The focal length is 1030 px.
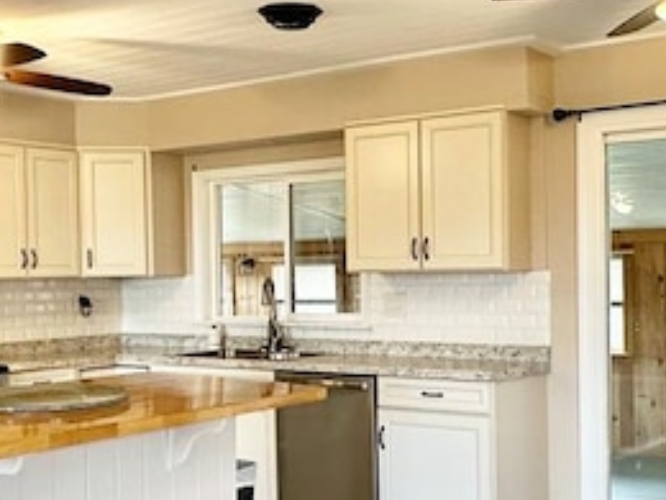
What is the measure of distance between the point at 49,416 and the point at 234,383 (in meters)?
1.03

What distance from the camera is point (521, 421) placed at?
4935mm

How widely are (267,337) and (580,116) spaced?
2.33 m

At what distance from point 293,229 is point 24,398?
3.12 metres

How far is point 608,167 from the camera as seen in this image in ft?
16.8

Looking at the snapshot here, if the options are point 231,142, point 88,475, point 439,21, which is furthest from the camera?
point 231,142

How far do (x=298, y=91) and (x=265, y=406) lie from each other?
2649 mm

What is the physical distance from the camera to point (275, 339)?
611 centimetres

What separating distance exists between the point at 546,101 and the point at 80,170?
114 inches

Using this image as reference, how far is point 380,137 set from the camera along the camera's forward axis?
5.36m

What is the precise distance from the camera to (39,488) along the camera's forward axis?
10.7 ft

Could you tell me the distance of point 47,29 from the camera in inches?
182

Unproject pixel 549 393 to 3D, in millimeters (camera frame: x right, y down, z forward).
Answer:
(1099, 730, 5185)

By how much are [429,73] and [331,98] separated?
0.64 metres

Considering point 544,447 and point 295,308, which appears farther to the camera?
point 295,308

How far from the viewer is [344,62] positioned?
17.8ft

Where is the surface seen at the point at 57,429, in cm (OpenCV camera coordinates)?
(-78, 51, 290)

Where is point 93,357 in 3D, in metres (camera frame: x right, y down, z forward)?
(-1.50, 0.68, 6.41)

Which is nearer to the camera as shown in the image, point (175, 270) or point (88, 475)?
point (88, 475)

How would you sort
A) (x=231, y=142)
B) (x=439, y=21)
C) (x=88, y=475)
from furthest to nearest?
(x=231, y=142) > (x=439, y=21) > (x=88, y=475)

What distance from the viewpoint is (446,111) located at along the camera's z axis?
514cm

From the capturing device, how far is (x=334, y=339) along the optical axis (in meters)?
5.99

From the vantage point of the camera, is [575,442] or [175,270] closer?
[575,442]
